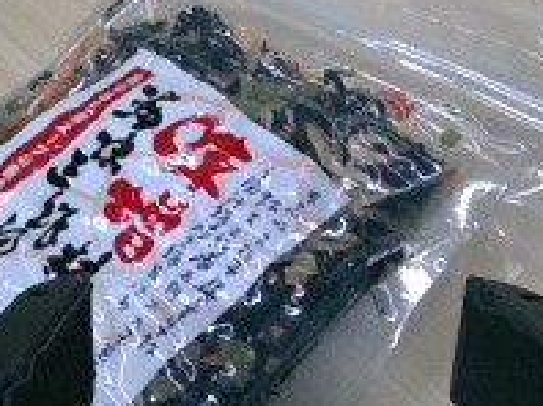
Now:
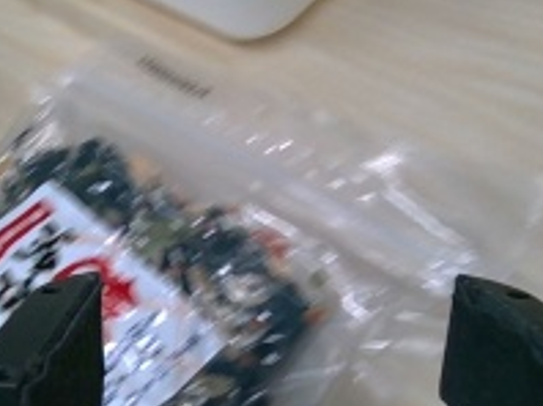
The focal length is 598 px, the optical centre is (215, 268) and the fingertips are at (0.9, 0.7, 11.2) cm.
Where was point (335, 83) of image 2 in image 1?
out of view
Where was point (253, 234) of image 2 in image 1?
[375, 96]
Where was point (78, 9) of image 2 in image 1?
out of view
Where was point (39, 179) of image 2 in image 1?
[134, 47]
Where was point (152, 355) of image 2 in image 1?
[267, 209]
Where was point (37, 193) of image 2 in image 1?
[133, 59]
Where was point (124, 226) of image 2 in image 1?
[232, 88]
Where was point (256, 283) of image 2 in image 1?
[381, 143]
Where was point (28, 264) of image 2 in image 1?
[129, 122]
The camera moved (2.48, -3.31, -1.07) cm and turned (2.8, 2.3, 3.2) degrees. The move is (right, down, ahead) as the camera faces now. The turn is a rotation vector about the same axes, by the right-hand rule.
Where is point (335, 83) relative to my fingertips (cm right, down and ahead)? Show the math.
In image 1: out of view, so can't triangulate
Estimated depth ≈ 22.1 cm
Right of the camera = (x - centre x) × depth / focal length = (335 - 215) × 22.1 / 598 = 4.4 cm
Down from the camera = (y - centre y) × depth / focal length = (83 - 268) × 22.1 / 598 = -6.8 cm
Offset = (right, down, depth) - fingertips = (4.4, -6.8, 22.1) - (0.9, 0.7, 11.2) = (3.5, -7.5, 10.9) cm
Between the fingers? no
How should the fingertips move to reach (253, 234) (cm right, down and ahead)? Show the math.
In image 1: (375, 96)
Lens distortion: small
Corrected for the turn = (375, 96) rotated by (-2.8, -2.3, -3.2) degrees = (339, 121)
Parallax in y = 121 - 234 = -113 px
Pixels from centre = 121 - 268 = -147 px
Depth = (focal length × move down - pixels from centre × move ahead) / parallax = (598 × (-3.31) - (-147) × (-1.07)) / (-113) = (-1979.38 - 157.29) / (-113) = -2136.67 / (-113) = 18.9 cm
Right of the camera = (x - centre x) × depth / focal length = (253 - 215) × 18.9 / 598 = 1.2 cm
Down from the camera = (y - centre y) × depth / focal length = (234 - 268) × 18.9 / 598 = -1.1 cm
Offset = (right, down, depth) - fingertips = (1.2, -1.1, 18.9) - (0.9, 0.7, 11.2) = (0.3, -1.8, 7.7) cm
Between the fingers? no
